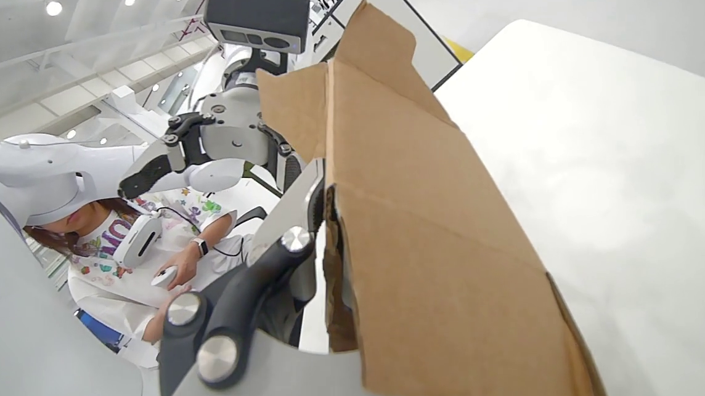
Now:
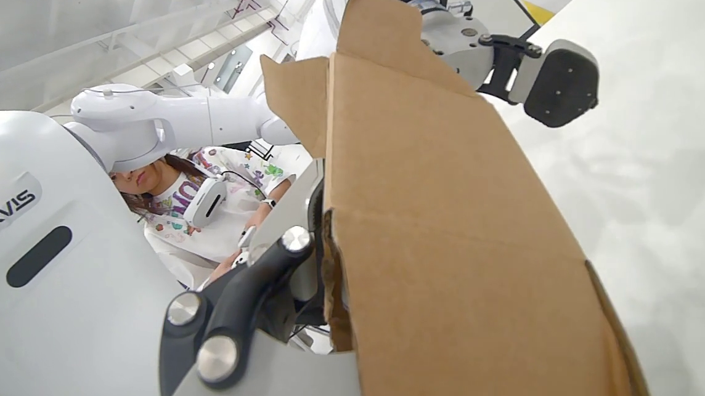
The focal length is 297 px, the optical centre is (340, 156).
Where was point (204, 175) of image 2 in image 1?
[138, 213]
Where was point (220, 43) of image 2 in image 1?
[165, 65]
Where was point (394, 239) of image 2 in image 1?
moved
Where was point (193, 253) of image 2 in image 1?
[123, 296]
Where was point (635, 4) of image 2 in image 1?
[517, 72]
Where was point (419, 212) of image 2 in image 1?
moved
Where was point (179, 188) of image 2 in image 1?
[109, 227]
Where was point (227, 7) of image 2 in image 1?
[174, 28]
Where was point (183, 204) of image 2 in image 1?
[113, 243]
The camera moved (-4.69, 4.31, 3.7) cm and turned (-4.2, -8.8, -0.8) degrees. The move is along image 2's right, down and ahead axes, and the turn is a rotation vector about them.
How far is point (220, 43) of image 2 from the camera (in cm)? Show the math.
Match in image 1: (165, 65)
Lens distortion: small
Without the rotation = (165, 65) rotated by (4.2, 8.8, 0.8) degrees = (220, 46)
Shift in y = 46 - 43 = 3 px, too small to triangulate
Estimated depth ≈ 625.1 cm
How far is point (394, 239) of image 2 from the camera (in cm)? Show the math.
Match in image 1: it moved, so can't triangulate
Estimated depth ≈ 7.1 cm
